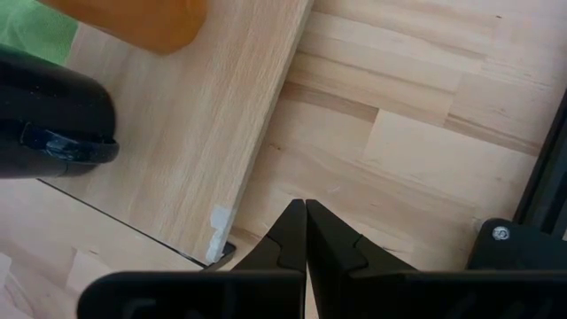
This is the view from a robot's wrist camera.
(1) Give me the range from the camera to the spot at pixel (355, 265). (in cm) Round it. Answer in JSON.
Solution: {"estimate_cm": 6}
(2) camera to the spot at pixel (414, 87) distance pls
(in cm) Round it. Answer in JSON.
Solution: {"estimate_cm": 23}
(3) Looking at this photo, what's the depth of the spot at pixel (547, 146) (cm)? Round it. Answer in JSON.
Solution: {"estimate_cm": 20}
(4) What's the camera's distance to the spot at pixel (244, 204) (cm)? Round it. Answer in JSON.
Solution: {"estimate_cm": 26}
(5) Range to the spot at pixel (124, 213) (cm)? Round it. Answer in JSON.
Solution: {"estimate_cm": 23}
(6) What distance is the spot at pixel (426, 80) from the camera at (cm)? Round it. Answer in JSON.
Solution: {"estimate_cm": 23}
(7) Estimate the real-world distance between the spot at pixel (426, 80) and the spot at pixel (385, 135). (in cm) Round it. Answer in JSON.
Solution: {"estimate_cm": 5}
